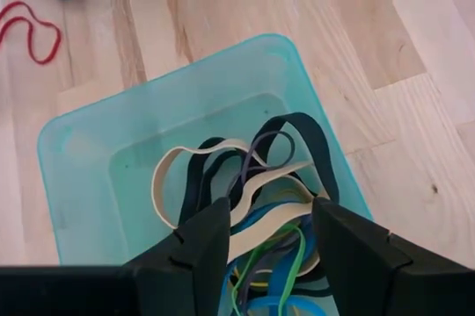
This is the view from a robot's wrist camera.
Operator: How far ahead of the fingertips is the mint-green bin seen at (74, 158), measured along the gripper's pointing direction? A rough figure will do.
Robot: That'd be 15 centimeters.
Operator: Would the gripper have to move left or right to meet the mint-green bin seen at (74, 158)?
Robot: Left, I think.
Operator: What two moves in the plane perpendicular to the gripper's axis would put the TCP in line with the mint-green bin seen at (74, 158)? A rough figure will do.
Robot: It's 16 centimeters left and 3 centimeters down.
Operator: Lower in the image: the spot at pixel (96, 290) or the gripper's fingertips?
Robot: The spot at pixel (96, 290) is lower in the image.
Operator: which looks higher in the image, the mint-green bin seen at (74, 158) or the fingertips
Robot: In the image, the mint-green bin seen at (74, 158) appears higher than the fingertips.
